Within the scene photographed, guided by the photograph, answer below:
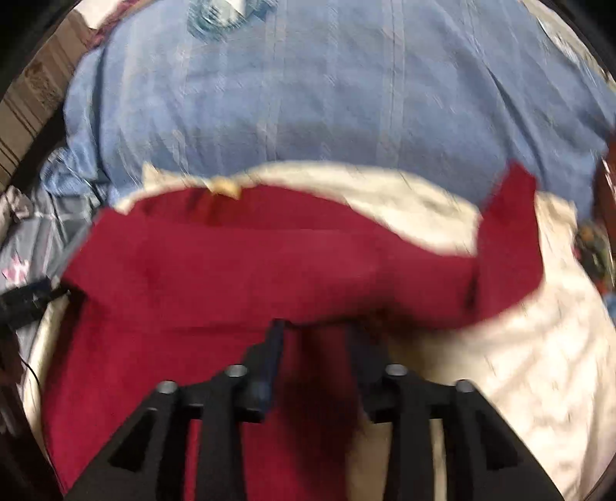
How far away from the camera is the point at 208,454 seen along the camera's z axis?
4.1 cm

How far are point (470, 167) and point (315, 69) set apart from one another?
0.24m

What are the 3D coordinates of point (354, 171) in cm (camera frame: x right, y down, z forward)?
(5.4, -11.8, 28.6)

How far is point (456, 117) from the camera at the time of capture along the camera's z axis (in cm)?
22.3

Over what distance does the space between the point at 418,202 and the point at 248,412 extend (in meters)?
0.29

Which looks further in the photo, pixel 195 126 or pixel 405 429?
pixel 195 126

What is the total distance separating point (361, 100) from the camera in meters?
0.24

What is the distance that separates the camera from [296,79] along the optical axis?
0.788 feet

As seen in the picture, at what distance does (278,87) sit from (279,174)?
124 mm

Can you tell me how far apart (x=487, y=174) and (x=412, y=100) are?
5.71 inches

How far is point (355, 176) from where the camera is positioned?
286mm

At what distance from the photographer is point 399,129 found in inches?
9.95

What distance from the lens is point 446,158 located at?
0.841 ft

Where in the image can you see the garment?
(238, 269)

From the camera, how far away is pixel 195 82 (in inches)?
9.66

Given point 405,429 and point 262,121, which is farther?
point 262,121

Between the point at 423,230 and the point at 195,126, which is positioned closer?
the point at 423,230

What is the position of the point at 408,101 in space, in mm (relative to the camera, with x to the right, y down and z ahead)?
(122, -206, 231)
